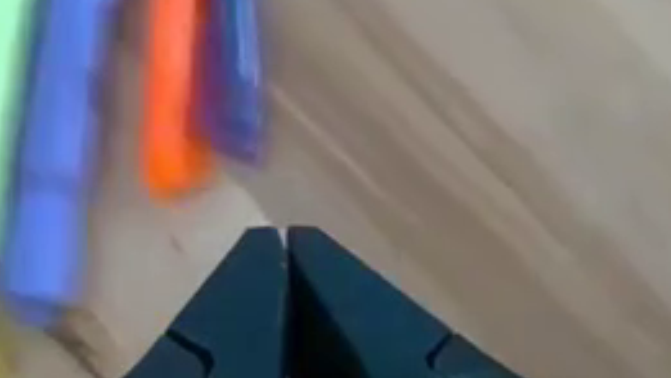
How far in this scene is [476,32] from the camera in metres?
0.195

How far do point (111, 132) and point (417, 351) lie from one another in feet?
0.440

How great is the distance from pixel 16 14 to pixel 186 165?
0.054 meters

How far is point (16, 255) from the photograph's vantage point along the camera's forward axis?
0.569 feet

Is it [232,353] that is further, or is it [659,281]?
[659,281]

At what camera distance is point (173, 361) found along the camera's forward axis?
0.227ft

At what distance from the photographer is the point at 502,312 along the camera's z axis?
0.185 metres

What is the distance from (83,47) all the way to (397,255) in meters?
0.084

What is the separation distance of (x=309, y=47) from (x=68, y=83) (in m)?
0.056

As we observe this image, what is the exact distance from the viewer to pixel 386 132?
0.191 metres

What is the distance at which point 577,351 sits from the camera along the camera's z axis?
0.183 metres

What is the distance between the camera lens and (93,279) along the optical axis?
0.186 metres

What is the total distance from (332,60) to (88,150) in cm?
6.0

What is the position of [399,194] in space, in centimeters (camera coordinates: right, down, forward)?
(1.3, 0.1, 18.9)

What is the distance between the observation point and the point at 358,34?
0.641 feet

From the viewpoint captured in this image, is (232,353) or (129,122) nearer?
(232,353)

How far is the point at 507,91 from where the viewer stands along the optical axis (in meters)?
0.193

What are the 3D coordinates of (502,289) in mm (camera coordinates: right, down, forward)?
(34, 21, 186)

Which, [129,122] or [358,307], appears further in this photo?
[129,122]

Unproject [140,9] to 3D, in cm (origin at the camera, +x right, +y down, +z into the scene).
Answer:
(-4.7, -4.3, 19.5)
